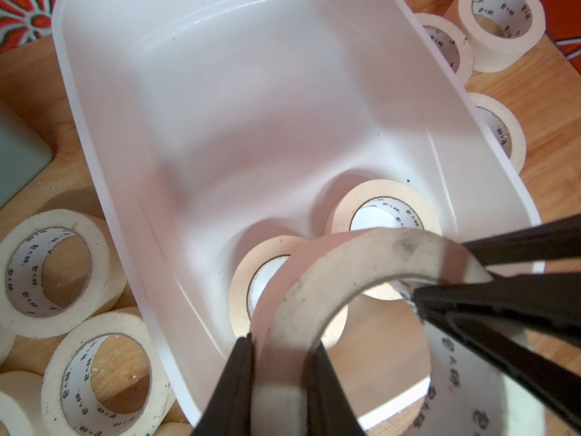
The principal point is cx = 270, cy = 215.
Query: Report the 3D vector pointing from the gripper's fingertips to the roll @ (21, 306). Axes: x right, y down, z forward. Units: inches.
Result: (-9.6, 1.4, 5.4)
